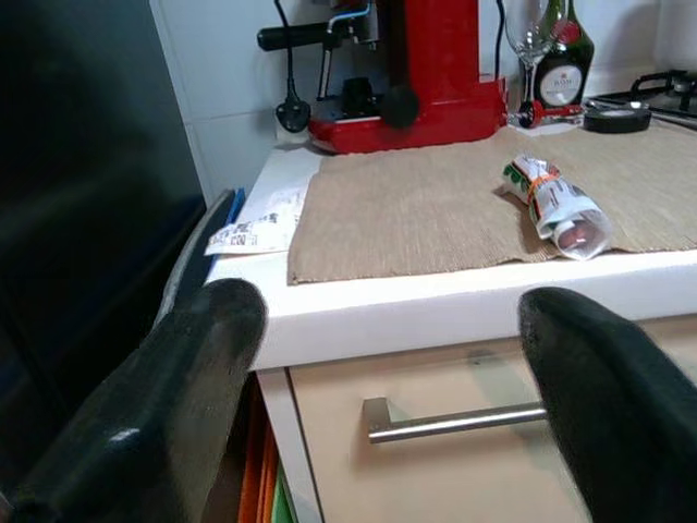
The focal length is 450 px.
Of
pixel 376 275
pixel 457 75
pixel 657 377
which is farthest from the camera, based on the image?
pixel 457 75

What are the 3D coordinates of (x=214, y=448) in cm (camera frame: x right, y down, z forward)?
(-2.4, 3.2, 7.7)

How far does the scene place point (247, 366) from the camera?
100mm

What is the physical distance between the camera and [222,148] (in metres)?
0.778

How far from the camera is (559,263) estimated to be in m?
0.266

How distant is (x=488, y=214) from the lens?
339mm

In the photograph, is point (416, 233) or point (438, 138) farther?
point (438, 138)

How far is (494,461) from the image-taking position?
0.338 meters

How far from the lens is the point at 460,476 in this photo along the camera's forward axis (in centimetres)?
34.4

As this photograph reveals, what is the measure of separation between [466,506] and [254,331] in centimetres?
34.1

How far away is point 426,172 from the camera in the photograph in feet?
1.525

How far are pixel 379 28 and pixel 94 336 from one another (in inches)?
19.53

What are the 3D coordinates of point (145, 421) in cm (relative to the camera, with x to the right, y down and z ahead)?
(-2.7, 2.1, 5.8)

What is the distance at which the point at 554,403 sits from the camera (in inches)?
3.47

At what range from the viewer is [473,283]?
25.7cm

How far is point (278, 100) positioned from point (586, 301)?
0.735 m

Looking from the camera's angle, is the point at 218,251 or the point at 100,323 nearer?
the point at 218,251

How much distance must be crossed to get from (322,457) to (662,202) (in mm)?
318

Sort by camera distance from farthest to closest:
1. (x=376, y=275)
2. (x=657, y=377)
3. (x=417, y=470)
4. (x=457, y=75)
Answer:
1. (x=457, y=75)
2. (x=417, y=470)
3. (x=376, y=275)
4. (x=657, y=377)

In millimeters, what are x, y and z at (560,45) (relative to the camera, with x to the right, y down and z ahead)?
(297, -310, 625)

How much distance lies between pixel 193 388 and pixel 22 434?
0.314m

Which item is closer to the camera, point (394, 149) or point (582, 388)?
point (582, 388)

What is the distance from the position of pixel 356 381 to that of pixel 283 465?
0.326 ft
